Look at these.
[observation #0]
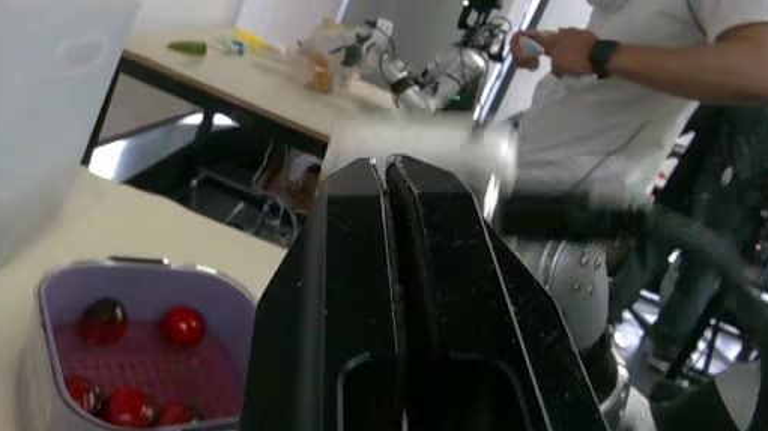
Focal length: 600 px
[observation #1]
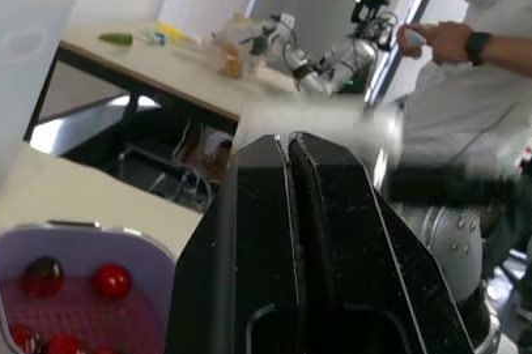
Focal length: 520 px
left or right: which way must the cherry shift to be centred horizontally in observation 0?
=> right
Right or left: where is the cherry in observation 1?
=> left
